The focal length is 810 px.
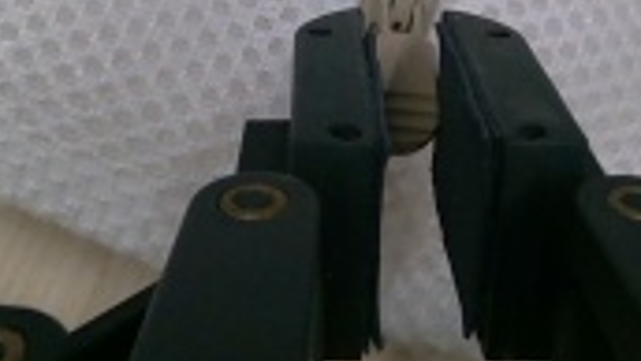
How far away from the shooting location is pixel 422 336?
0.126 meters

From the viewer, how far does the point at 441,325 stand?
126 millimetres

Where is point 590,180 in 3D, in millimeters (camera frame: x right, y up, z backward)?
(26, 0, -76)

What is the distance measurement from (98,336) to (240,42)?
65 millimetres

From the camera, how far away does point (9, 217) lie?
5.00 inches

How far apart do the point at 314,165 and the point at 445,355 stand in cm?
5.9

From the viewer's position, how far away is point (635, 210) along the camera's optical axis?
0.240ft

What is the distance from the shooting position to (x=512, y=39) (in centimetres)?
9.8

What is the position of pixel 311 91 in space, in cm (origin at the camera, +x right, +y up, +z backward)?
(-0.1, 1.0, -8.7)

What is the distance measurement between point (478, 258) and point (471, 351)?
0.048m

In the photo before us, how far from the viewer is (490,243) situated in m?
0.080

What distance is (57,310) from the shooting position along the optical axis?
0.408 feet

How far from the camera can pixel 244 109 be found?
0.120 meters

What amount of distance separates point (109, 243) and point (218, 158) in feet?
0.070

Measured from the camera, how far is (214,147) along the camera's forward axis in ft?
0.393

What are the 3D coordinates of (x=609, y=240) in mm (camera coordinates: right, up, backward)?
(24, -5, -68)
